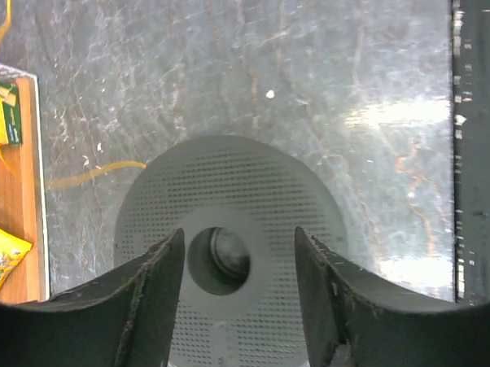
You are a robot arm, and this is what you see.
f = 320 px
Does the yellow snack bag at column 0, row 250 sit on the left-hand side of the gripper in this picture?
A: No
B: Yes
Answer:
B
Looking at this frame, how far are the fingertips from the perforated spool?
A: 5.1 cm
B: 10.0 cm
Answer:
B
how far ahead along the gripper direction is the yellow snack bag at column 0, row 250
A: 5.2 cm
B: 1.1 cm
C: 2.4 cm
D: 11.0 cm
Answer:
D
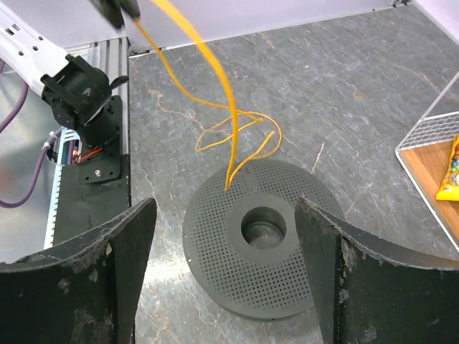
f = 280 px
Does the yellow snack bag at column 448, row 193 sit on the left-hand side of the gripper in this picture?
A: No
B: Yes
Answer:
A
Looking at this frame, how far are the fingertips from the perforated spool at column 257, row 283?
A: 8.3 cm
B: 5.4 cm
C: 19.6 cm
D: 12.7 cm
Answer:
C
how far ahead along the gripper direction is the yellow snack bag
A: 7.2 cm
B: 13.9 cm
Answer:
B
